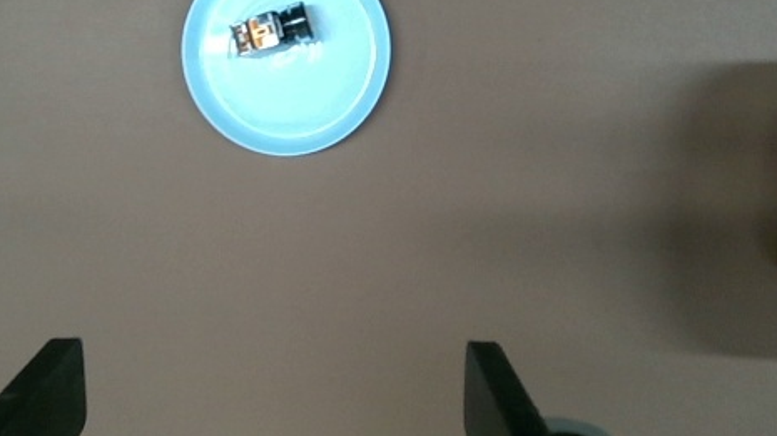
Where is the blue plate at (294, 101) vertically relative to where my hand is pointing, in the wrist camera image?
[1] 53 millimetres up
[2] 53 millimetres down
1
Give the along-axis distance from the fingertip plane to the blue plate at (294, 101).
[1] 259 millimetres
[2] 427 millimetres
2
